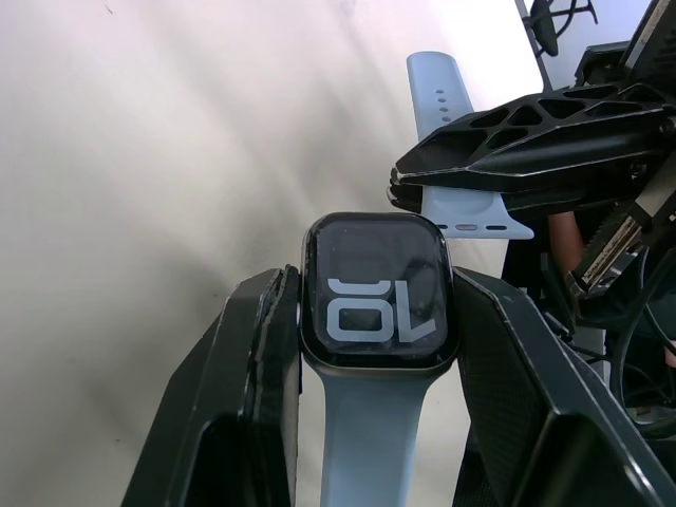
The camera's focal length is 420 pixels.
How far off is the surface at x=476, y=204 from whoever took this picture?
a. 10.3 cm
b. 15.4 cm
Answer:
a
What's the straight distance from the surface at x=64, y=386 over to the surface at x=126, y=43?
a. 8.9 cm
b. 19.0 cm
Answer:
a
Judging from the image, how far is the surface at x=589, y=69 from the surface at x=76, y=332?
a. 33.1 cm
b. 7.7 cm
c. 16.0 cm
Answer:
c
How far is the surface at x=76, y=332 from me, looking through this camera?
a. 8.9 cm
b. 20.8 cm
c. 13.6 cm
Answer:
a
